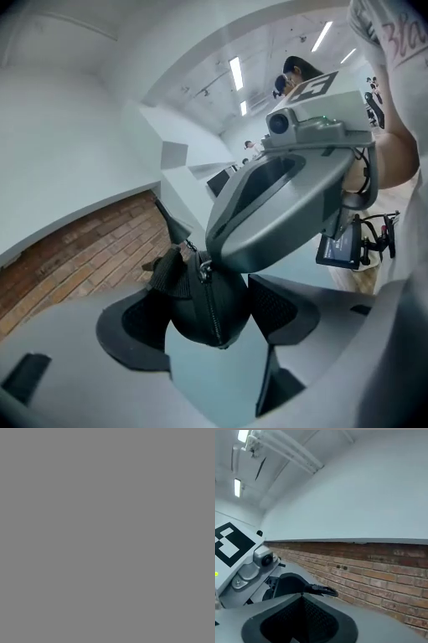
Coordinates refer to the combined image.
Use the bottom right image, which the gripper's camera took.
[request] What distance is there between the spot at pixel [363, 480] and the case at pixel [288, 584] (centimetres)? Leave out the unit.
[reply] 117
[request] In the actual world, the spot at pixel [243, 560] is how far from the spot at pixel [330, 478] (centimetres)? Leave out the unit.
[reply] 164
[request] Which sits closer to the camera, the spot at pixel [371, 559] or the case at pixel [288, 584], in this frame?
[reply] case at pixel [288, 584]
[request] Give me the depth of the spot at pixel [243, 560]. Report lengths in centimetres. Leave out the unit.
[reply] 8
